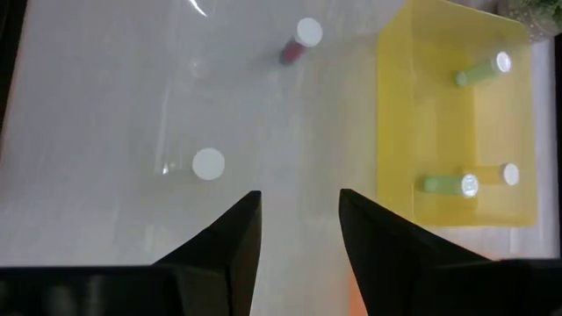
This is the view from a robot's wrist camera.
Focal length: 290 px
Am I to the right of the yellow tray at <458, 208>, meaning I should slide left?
Nope
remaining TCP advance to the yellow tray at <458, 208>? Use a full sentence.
The remaining forward travel before the fingers are even with the yellow tray at <458, 208> is 231 millimetres.
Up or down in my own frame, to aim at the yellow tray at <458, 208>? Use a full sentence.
As shown by the wrist cam, the gripper reaches the yellow tray at <458, 208> in aim by moving down.
